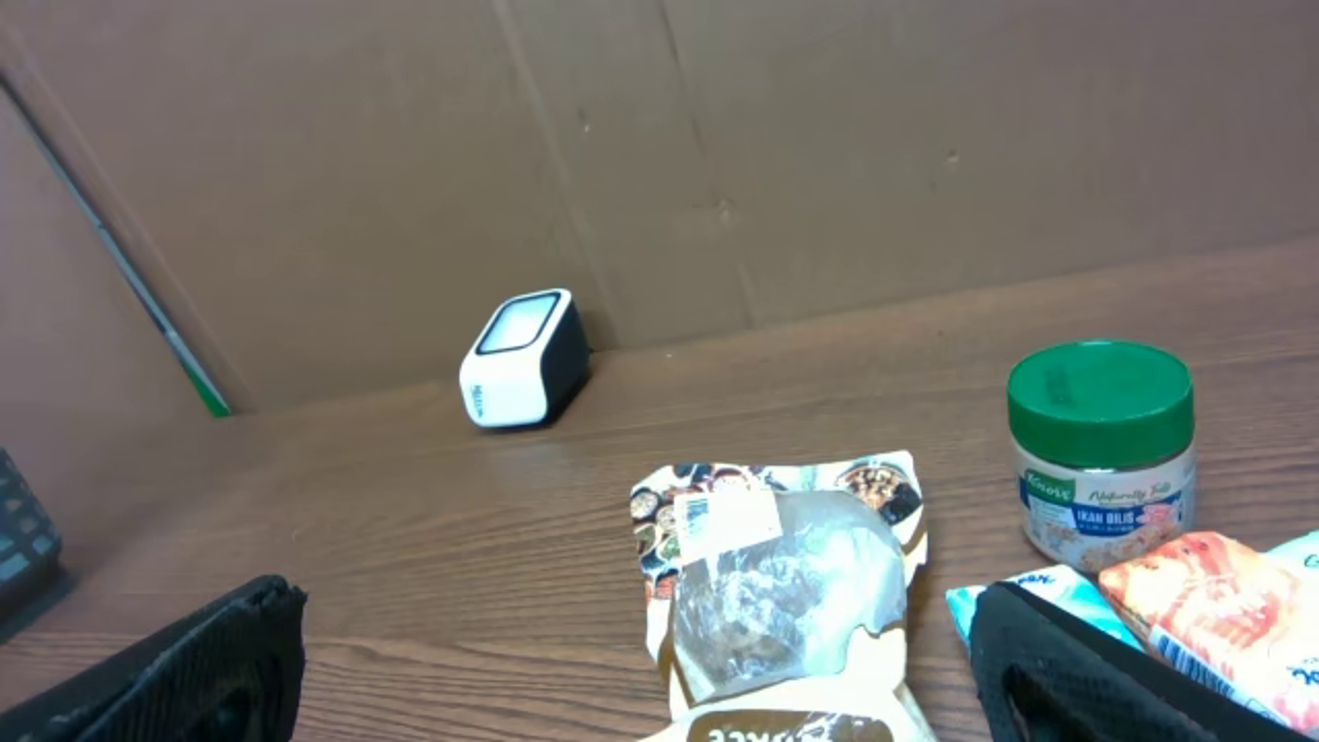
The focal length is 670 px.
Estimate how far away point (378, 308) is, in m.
0.801
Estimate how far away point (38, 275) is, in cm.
88.3
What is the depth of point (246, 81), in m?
0.702
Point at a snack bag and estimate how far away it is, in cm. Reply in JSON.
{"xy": [780, 547], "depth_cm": 29.4}
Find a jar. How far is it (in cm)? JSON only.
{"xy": [1101, 392], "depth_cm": 26.8}
